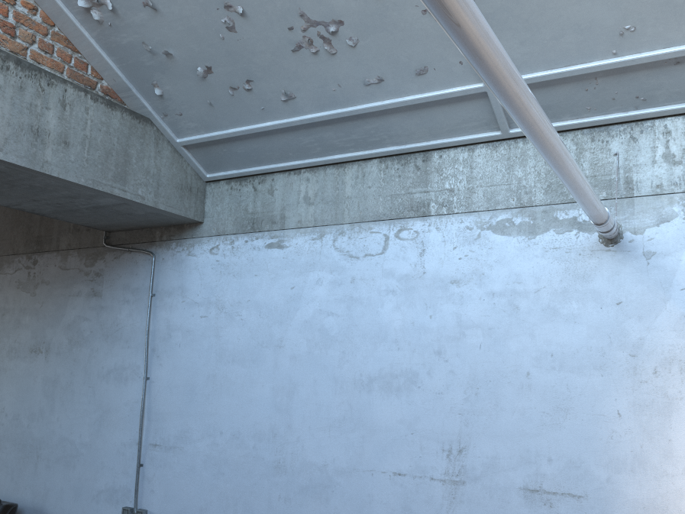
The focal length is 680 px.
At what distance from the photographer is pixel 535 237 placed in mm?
4281

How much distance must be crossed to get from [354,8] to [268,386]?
2732 mm

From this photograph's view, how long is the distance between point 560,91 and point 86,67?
3204 millimetres

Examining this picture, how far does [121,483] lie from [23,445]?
129 centimetres

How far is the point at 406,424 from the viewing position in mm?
4493

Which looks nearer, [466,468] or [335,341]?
[466,468]

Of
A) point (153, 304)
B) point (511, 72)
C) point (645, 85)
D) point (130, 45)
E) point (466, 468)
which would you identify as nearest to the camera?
point (511, 72)

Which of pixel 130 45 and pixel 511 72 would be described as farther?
pixel 130 45

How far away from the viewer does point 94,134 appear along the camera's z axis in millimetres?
4653

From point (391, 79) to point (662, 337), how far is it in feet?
7.32

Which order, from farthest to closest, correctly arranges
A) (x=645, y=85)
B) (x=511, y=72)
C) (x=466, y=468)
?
(x=466, y=468), (x=645, y=85), (x=511, y=72)

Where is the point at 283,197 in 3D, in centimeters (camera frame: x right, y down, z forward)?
(-46, -46, 527)

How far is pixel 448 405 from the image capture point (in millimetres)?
4375

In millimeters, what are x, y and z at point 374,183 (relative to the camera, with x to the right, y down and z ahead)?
(232, -530, 4904)

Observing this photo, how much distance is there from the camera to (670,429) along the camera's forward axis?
376 centimetres

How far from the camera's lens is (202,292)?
217 inches

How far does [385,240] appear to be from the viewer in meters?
4.79

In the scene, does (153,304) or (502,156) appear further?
(153,304)

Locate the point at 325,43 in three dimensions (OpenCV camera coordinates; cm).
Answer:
(-10, -132, 418)

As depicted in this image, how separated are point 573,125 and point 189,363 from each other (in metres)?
3.38

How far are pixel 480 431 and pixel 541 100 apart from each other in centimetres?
209

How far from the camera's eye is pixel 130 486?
554 cm

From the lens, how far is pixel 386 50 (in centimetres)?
412
